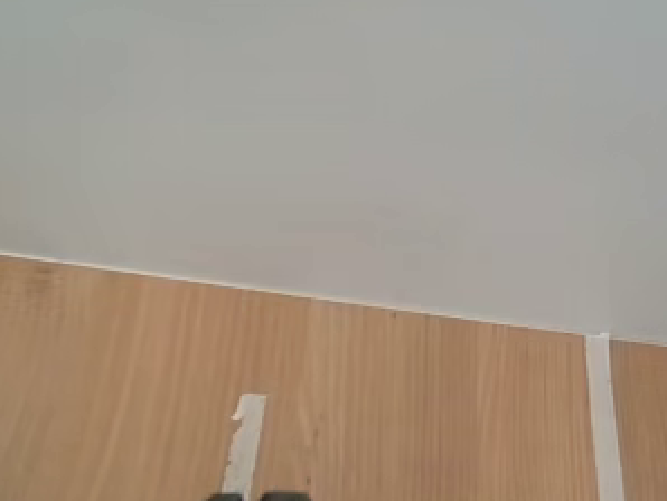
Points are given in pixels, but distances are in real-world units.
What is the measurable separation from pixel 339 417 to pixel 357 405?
0.010 m

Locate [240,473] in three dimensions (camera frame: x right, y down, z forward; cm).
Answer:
(-4.0, 9.5, 36.8)

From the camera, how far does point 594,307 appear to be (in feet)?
1.357

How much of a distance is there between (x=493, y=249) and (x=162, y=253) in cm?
15.6

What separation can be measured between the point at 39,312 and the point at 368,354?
157 mm

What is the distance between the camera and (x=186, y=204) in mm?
389

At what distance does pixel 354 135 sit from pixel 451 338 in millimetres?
126

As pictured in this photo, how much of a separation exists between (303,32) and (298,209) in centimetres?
9.4

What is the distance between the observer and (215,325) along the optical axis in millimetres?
415

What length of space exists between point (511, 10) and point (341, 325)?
181 millimetres

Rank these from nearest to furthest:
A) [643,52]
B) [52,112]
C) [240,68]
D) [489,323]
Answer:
[643,52]
[240,68]
[52,112]
[489,323]

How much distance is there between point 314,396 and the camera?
39.4 centimetres

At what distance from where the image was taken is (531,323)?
16.86 inches

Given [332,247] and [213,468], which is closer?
[213,468]

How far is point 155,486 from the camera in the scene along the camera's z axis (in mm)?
361

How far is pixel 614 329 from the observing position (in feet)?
1.398

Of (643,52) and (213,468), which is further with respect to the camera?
(213,468)

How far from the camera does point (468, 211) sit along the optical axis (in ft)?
1.222

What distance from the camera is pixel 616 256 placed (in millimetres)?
385

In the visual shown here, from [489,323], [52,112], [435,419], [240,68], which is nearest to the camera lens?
[240,68]

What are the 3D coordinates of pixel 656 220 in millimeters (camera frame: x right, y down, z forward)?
(137, -13, 365)

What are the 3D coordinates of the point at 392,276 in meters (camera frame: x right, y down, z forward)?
(0.028, 0.013, 0.412)

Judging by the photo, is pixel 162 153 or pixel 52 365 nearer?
pixel 162 153
